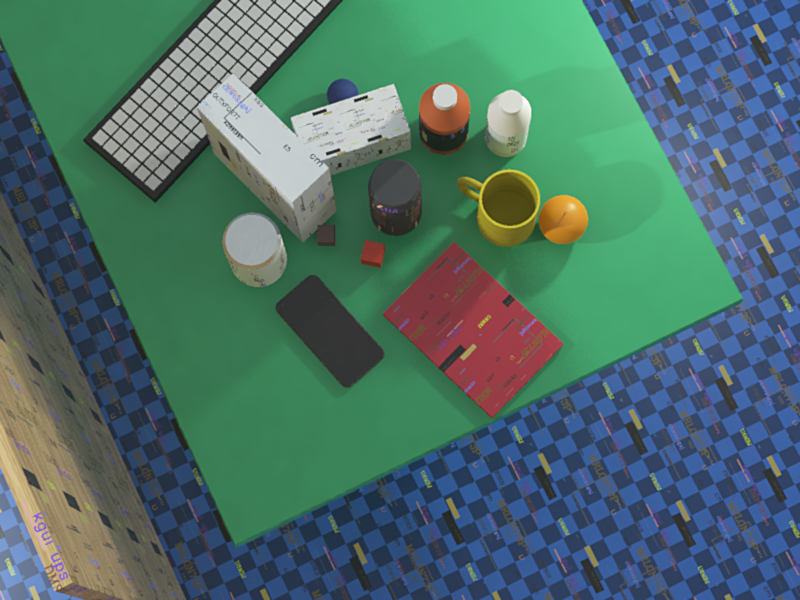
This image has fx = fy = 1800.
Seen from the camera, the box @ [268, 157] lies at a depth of 2.2 meters.
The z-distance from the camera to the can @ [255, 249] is 2.3 meters.
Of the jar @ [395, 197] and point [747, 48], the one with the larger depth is point [747, 48].
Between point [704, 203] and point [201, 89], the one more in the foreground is point [201, 89].
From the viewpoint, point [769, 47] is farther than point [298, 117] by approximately 0.8 meters.
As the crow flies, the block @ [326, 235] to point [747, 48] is 1.1 meters.
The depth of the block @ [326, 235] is 2.4 meters.
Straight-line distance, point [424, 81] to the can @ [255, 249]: 0.4 meters.
